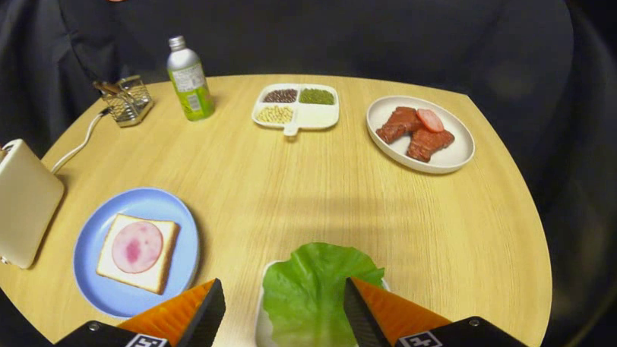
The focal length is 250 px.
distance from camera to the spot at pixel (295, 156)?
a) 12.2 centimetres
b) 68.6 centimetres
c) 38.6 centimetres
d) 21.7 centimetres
c)
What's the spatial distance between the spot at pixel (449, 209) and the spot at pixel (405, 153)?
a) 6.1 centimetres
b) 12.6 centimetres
b)
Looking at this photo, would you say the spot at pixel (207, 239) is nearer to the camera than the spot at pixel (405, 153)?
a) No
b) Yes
b)
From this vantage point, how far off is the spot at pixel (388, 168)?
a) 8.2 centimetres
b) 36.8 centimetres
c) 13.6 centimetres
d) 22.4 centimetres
b)
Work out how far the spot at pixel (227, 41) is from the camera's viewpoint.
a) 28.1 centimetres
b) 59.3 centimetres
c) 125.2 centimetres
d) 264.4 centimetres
b)
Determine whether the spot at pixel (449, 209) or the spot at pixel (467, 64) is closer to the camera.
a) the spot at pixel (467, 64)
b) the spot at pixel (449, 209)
b)
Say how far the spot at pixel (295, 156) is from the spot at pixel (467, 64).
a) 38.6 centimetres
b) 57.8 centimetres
b)
